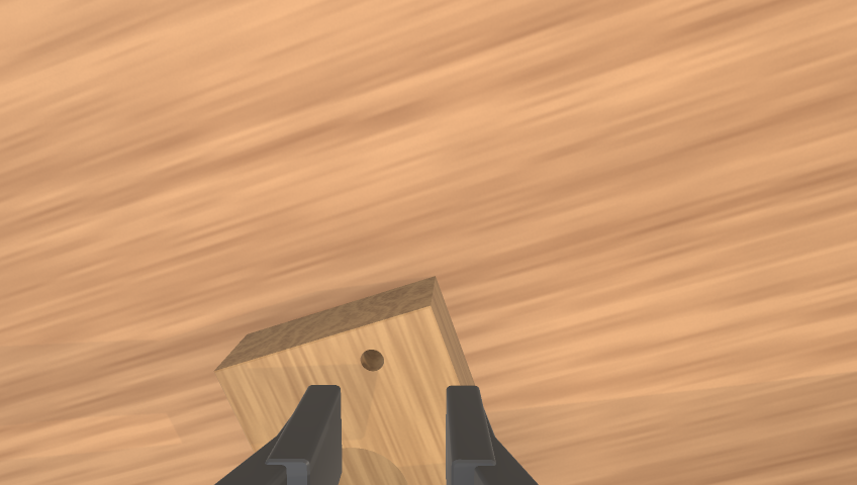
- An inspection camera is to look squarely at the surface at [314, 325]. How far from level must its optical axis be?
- 0°
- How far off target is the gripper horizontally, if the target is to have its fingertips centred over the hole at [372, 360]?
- 13 mm
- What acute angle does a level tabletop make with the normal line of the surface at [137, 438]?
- 90°
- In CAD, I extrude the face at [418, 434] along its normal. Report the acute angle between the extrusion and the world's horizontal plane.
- 90°
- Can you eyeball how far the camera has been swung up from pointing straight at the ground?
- 16°
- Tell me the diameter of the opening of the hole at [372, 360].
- 8 mm
